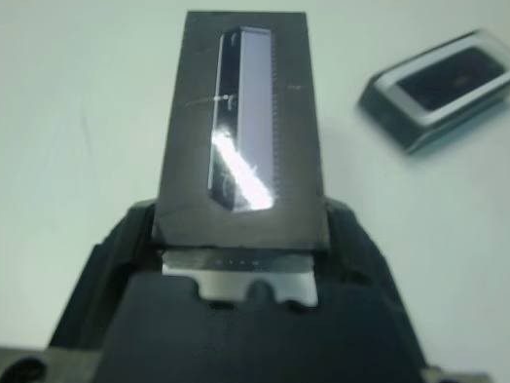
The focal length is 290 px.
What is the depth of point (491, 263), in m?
0.15
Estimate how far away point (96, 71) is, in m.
0.20
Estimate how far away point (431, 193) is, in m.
0.16
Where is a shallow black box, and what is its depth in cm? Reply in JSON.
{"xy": [241, 181], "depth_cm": 9.1}
